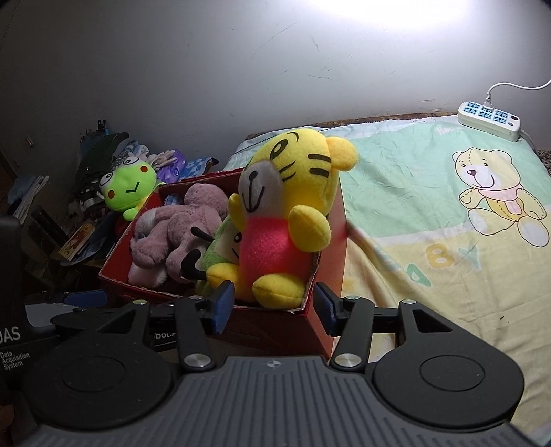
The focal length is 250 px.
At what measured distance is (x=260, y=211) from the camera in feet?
0.721

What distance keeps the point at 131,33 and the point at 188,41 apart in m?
0.220

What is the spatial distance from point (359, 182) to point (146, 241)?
361mm

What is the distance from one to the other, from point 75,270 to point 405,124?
146.5 cm

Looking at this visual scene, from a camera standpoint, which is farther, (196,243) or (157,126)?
(157,126)

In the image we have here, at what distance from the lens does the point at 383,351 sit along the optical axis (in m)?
0.235

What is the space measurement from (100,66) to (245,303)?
3.176 ft

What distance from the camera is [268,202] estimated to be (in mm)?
214

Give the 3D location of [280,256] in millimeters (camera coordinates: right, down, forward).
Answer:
(5, 26, 203)

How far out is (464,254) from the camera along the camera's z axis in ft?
0.905

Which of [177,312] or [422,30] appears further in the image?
[422,30]

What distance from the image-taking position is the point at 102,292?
0.208 meters

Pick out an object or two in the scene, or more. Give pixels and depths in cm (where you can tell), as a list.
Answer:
- green frog plush (129, 189): 50.9 cm
- red cardboard box (335, 252)
- mauve plush (179, 227): 29.9 cm
- yellow tiger plush (272, 248): 20.7 cm
- white power strip (489, 120)

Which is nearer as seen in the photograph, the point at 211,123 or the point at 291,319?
the point at 291,319

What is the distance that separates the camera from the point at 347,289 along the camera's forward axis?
0.312m

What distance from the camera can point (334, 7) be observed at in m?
0.427

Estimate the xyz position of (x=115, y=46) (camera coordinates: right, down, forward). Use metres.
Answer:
(-0.532, -0.591, 0.577)

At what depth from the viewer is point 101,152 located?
2.163 ft
